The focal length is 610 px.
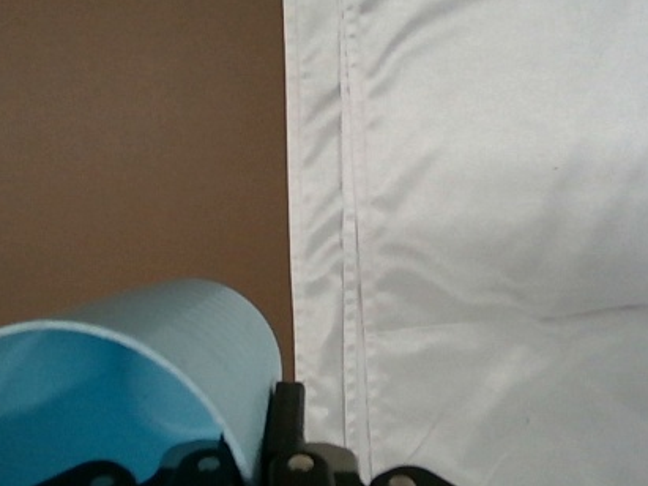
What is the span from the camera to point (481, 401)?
1.725 ft

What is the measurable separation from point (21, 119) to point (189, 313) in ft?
1.325

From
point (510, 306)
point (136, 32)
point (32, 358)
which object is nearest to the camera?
point (32, 358)

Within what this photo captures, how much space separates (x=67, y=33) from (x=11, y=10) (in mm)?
48

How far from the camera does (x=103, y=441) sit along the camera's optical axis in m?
0.193

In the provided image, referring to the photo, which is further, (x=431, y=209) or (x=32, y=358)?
(x=431, y=209)

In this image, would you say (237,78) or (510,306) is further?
(510,306)

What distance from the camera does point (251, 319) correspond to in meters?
0.191

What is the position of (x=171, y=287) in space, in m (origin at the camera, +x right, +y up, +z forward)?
(-0.048, -0.014, 0.191)

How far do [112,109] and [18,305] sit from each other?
0.184 metres

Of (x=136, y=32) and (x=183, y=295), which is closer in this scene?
(x=183, y=295)

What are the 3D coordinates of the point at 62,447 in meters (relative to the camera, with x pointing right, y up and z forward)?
(-0.077, -0.060, 0.181)

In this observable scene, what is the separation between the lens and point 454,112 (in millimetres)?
484

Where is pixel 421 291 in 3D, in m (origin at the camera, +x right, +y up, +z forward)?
(0.080, -0.039, 0.509)

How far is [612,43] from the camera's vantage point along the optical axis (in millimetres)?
476

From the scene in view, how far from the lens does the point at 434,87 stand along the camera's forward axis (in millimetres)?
481

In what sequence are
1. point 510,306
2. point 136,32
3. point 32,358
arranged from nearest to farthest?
point 32,358, point 136,32, point 510,306

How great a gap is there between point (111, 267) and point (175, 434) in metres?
0.326

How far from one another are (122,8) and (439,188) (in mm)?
291

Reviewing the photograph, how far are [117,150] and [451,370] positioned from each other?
0.330 metres

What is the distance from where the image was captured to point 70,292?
508 millimetres

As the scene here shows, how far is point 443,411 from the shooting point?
20.74 inches

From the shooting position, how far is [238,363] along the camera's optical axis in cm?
15.2
